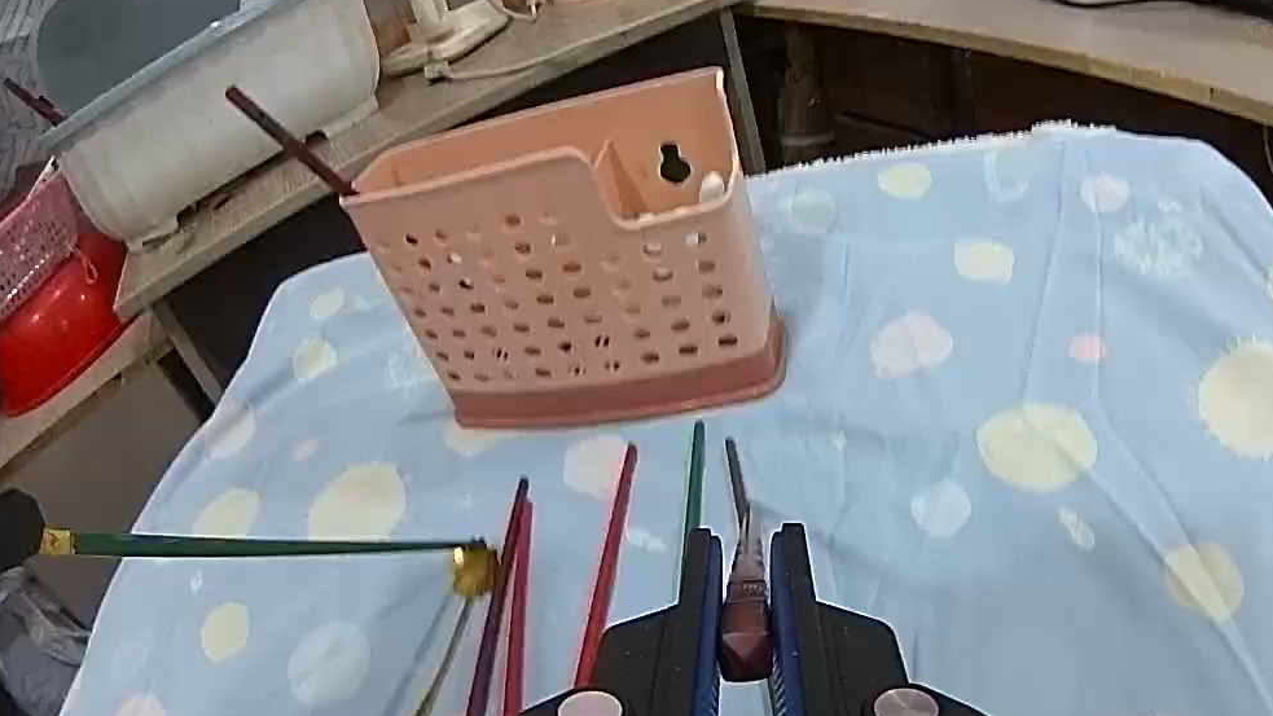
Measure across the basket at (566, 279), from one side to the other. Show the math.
Physical span: about 16.0 cm
Opposite edges: (526, 113), (599, 421)
Span in the image = sqrt((599 - 526)^2 + (421 - 113)^2) = 317 px
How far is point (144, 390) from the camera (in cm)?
68.7
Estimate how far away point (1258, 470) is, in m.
0.279
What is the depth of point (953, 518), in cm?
30.7
